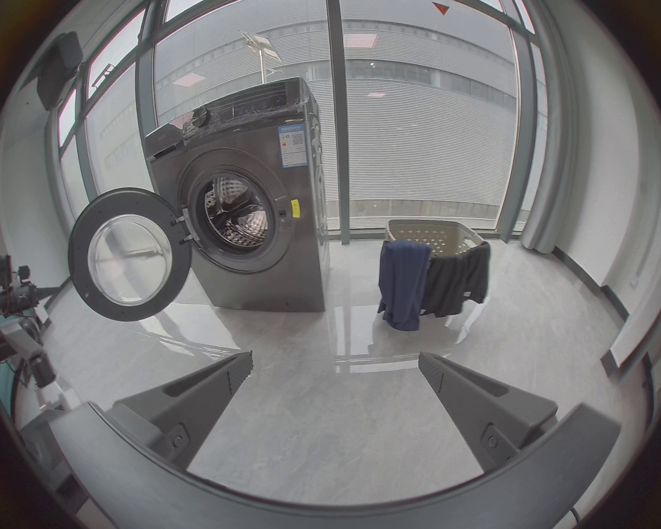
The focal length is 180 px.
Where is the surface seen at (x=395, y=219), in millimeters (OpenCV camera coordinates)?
(274, -192, 734)

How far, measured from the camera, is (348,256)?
3.837 ft

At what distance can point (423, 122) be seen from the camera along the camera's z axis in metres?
0.921

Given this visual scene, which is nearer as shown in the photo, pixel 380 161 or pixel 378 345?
pixel 378 345

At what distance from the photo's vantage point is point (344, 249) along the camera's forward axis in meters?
1.236

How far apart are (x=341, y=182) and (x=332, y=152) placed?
0.728 feet

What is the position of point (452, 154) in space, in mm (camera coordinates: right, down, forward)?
(881, -797, 1026)

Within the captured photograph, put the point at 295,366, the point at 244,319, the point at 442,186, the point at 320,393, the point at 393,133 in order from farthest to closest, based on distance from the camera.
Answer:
the point at 442,186 → the point at 393,133 → the point at 244,319 → the point at 295,366 → the point at 320,393

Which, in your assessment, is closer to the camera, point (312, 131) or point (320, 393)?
point (312, 131)

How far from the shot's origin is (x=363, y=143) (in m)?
1.041

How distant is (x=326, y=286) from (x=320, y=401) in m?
0.484

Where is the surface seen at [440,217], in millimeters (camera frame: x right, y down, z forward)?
(903, -386, 1318)

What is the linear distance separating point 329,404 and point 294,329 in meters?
0.338

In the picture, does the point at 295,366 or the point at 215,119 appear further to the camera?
the point at 295,366

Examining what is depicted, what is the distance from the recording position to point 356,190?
1227mm

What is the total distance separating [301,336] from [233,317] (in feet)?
1.193

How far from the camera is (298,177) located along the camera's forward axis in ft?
1.504

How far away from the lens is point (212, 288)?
0.735 meters

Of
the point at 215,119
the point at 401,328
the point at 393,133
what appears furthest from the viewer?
the point at 393,133

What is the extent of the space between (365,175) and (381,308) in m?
0.928

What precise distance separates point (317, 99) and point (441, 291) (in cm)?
122.5

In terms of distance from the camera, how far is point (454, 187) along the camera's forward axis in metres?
1.161

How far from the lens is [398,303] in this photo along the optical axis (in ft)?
1.949
